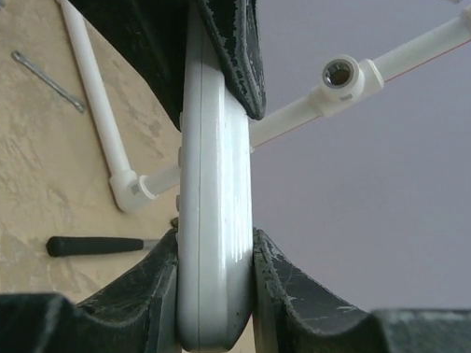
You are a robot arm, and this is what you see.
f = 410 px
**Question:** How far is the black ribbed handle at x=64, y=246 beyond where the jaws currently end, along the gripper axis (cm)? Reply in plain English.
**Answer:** The black ribbed handle at x=64, y=246 lies ahead of the gripper tips, along the gripper axis, by 12.5 cm.

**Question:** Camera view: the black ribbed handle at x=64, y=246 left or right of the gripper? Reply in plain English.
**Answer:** The lateral correction needed for the black ribbed handle at x=64, y=246 is to the left.

